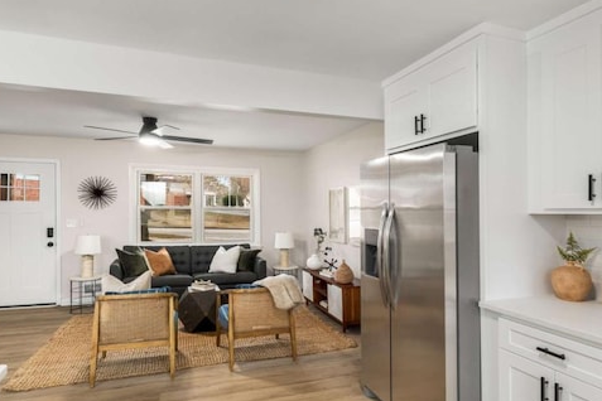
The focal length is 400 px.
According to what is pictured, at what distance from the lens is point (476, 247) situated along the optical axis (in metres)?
2.23

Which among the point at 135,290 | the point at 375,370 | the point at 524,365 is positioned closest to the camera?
the point at 524,365

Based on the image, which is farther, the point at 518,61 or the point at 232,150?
the point at 232,150

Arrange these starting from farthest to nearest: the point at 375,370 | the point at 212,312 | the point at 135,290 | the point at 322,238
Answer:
the point at 322,238 > the point at 212,312 > the point at 135,290 > the point at 375,370

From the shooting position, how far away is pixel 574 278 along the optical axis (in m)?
2.19

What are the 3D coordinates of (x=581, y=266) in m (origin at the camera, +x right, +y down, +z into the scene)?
(1.58, 0.38, 2.23)

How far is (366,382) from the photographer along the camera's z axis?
2929 millimetres

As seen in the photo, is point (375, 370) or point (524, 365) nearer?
point (524, 365)

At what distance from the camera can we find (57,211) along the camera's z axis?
5.91 metres

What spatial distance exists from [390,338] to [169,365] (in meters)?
1.99

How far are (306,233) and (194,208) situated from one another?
188 centimetres

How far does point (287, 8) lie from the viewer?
213 cm

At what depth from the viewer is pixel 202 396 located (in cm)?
299

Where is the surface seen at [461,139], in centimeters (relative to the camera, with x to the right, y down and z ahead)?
(97, -37, 243)

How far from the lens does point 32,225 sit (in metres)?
5.82

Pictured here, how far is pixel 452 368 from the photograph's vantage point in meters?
2.15

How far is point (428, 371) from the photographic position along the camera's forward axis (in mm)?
2274

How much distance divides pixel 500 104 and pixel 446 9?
1.98ft

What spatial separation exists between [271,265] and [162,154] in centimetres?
255

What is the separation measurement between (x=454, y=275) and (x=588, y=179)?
811 millimetres

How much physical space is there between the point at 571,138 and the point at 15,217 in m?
6.57

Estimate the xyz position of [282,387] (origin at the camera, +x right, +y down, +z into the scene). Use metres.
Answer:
(-0.15, 1.47, 3.12)
